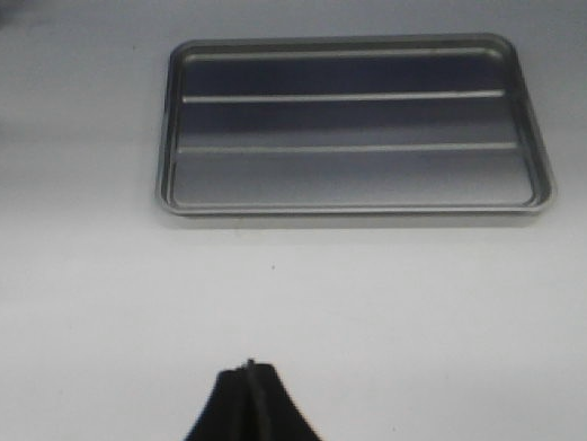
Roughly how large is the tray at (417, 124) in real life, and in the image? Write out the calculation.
True size ≈ 23.6 cm
Opposite edges: (164, 127), (536, 124)
Apparent size = sqrt((536 - 164)^2 + (127 - 124)^2) = 372 px
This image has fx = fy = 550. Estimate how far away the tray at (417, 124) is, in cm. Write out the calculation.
Depth = focal length * true size / apparent size = 550 * 23.6 / 372 = 34.9 cm
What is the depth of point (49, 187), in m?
0.356
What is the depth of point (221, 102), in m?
0.379
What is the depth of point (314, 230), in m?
0.332
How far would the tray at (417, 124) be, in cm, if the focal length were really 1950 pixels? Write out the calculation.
Depth = focal length * true size / apparent size = 1950 * 23.6 / 372 = 123.7 cm
